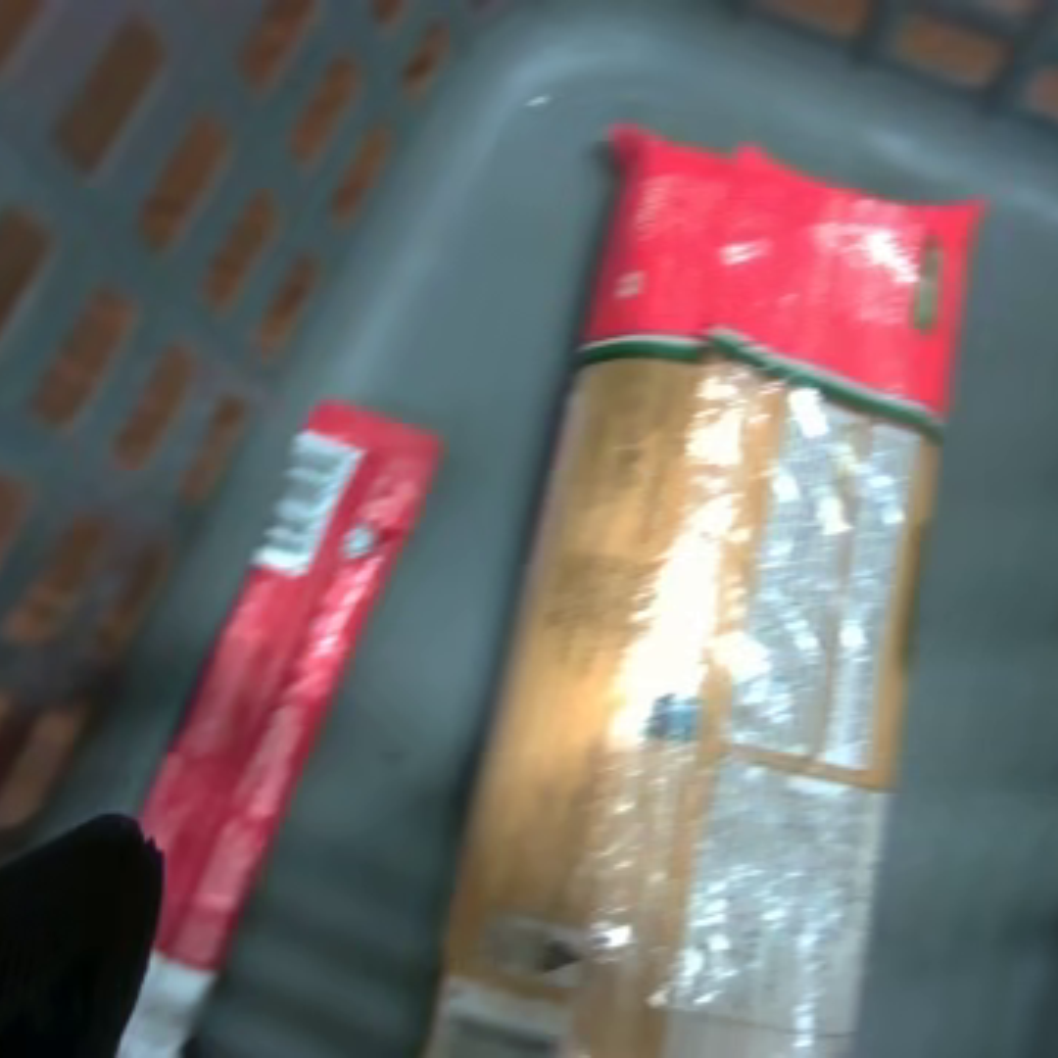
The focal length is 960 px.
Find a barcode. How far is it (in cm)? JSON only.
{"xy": [321, 471], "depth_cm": 22.4}
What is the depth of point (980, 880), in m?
0.216
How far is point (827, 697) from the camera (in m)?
0.201
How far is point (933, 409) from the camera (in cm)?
22.4
